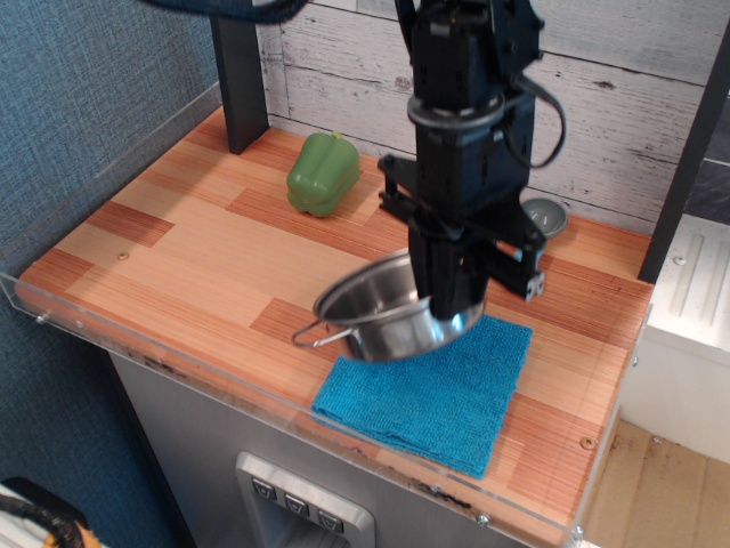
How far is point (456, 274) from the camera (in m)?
0.31
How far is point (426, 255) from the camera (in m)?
0.33
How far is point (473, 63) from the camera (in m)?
0.26
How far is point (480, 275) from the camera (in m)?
0.34
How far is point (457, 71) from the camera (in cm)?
26.5
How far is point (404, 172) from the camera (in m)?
0.33
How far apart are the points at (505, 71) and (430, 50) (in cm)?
3.0
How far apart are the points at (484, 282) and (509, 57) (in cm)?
11.6
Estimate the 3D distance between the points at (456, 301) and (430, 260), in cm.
2.4
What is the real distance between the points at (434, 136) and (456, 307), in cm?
8.6
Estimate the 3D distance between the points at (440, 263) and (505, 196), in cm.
4.2
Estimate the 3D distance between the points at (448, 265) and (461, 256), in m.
0.01
